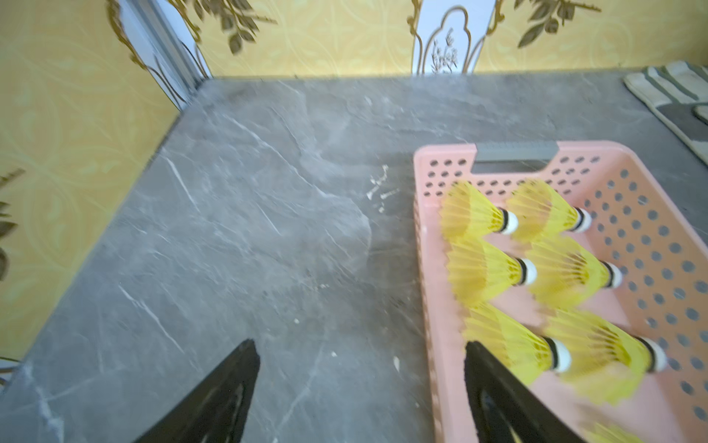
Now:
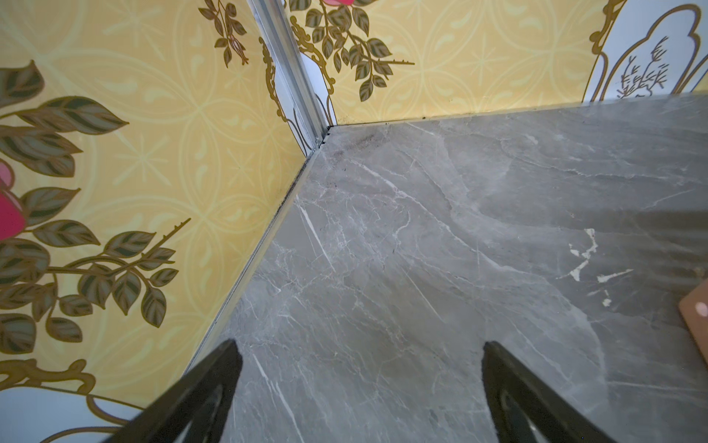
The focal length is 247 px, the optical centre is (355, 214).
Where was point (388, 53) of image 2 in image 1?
[250, 7]
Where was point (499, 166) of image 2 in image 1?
[341, 121]
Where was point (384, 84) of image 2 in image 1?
[252, 39]
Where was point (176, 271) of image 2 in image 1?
[14, 225]
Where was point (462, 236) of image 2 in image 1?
[304, 176]
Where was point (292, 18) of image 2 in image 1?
out of view
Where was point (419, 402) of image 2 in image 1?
[256, 288]
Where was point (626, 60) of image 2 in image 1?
[432, 43]
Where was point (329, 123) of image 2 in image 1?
[203, 75]
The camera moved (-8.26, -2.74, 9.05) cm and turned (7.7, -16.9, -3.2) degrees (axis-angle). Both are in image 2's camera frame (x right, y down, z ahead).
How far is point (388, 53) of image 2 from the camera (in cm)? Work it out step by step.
Same point in image 1: (250, 7)
Lens distortion: small, but non-square pixels can throw off triangulation
Depth ≈ 41.5 cm
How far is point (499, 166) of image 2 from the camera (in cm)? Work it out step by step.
Same point in image 1: (341, 121)
Lens distortion: small
Without the rotation = (341, 121) rotated by (-7.7, 16.9, 3.2) degrees = (418, 157)
Parallax in x = 418 − 499 = -81 px
Pixels from centre = 418 − 355 = 63 px
Depth = (focal length × move right − pixels from centre × move ahead) / parallax = (247 × (-8.26) − 63 × 9.05) / (-81) = (-2040.22 − 570.15) / (-81) = -2610.37 / (-81) = 32.2 cm
